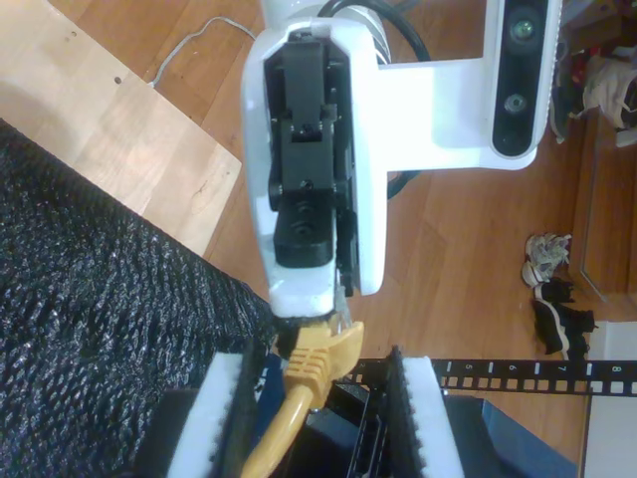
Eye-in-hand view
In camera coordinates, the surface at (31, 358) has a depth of 0.49 m.
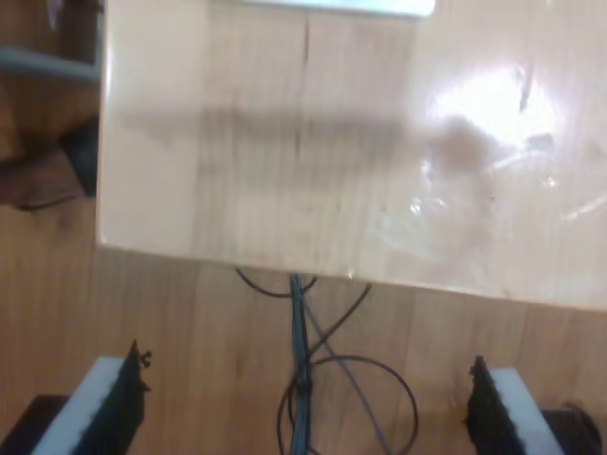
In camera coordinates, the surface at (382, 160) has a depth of 0.25 m.
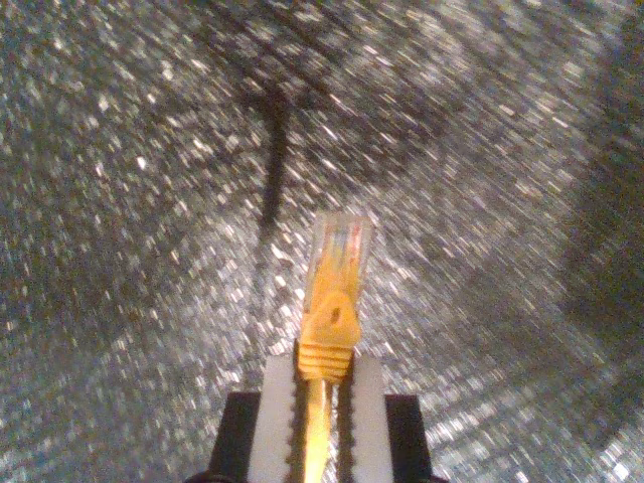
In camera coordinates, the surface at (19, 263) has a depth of 0.20 m.
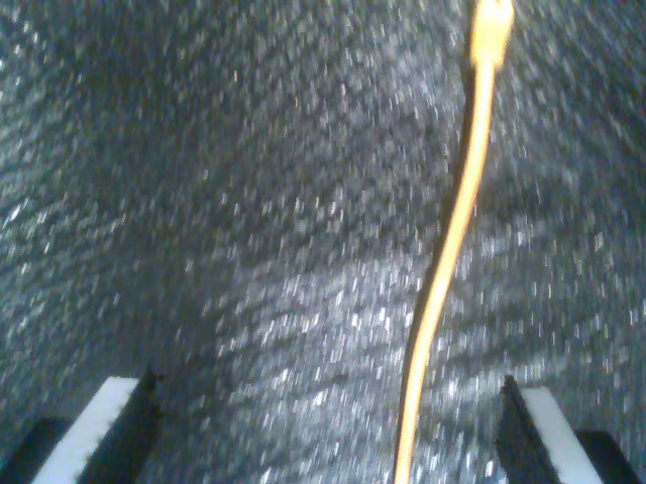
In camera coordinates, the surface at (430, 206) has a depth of 0.25 m.
